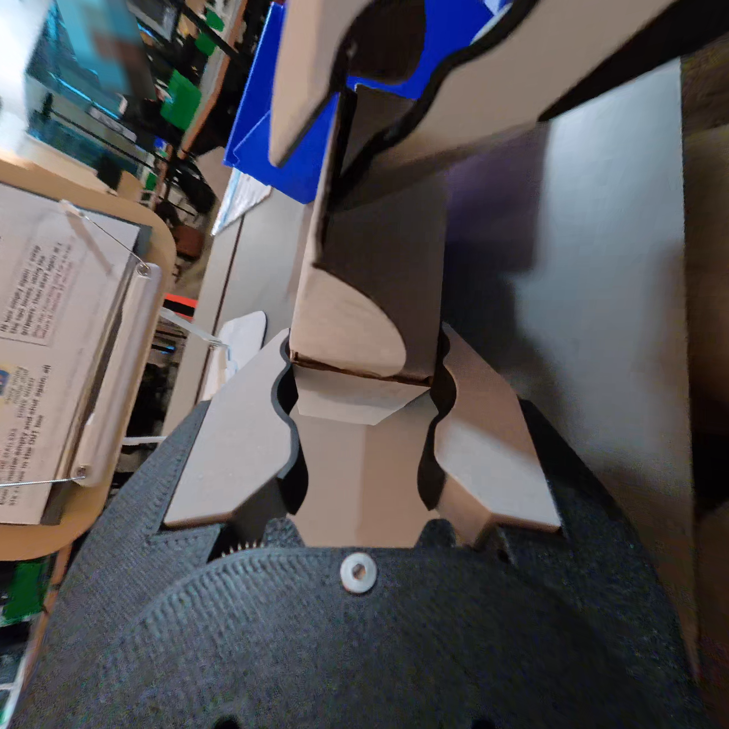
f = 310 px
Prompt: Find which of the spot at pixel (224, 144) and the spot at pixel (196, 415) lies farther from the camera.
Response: spot at pixel (224, 144)

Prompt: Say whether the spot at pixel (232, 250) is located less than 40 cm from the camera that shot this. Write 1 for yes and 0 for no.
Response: 0

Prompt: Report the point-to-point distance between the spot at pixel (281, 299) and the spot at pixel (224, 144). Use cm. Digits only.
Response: 247.0

